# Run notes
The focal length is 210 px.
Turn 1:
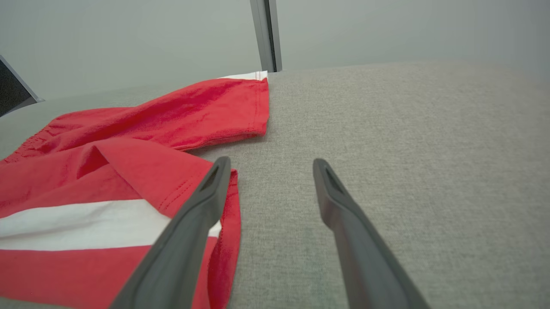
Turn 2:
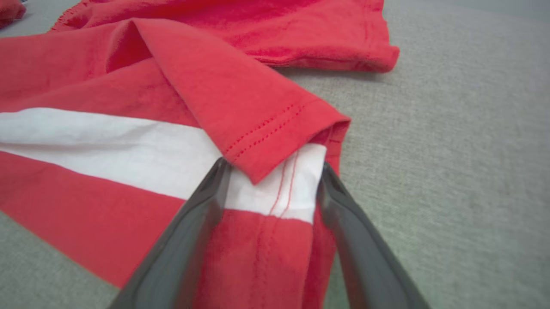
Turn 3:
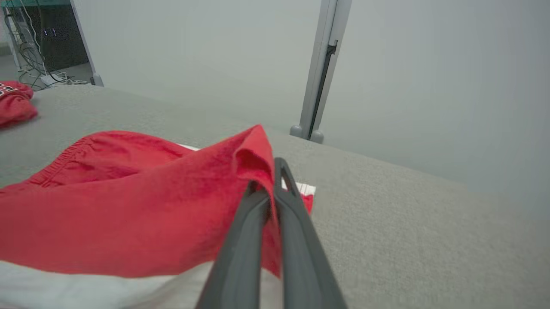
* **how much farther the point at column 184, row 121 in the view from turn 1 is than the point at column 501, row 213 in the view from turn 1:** 10.9 cm.
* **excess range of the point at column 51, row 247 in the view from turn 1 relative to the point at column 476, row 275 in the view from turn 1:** 3.4 cm.
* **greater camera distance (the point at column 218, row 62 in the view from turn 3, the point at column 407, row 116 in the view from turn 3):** The point at column 218, row 62 in the view from turn 3.
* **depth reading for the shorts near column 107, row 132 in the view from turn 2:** 10.8 cm.
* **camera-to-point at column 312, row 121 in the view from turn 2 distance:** 9.3 cm.
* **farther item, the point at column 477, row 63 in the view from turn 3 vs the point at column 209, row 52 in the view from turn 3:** The point at column 209, row 52 in the view from turn 3.
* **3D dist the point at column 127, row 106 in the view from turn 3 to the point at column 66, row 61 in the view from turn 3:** 186.9 cm.
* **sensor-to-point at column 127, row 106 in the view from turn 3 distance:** 42.5 cm.
